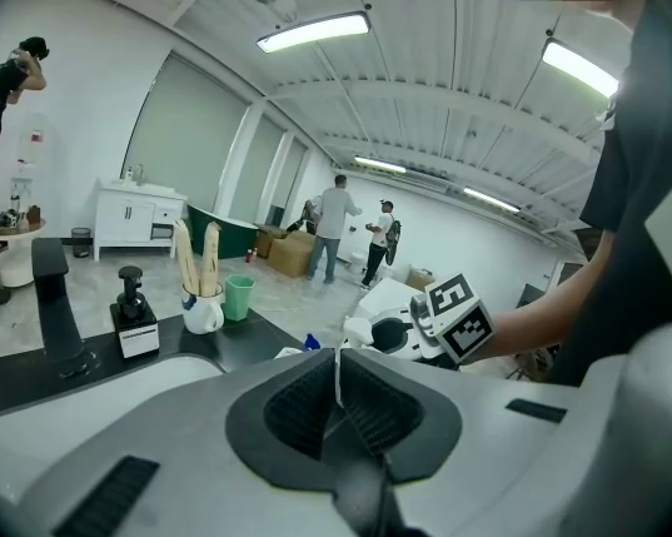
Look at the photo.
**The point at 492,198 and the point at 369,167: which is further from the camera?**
The point at 369,167.

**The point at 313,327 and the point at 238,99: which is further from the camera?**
The point at 238,99.

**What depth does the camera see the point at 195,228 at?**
219 centimeters.

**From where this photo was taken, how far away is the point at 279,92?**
221 centimeters.

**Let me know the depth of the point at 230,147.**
251 centimeters.

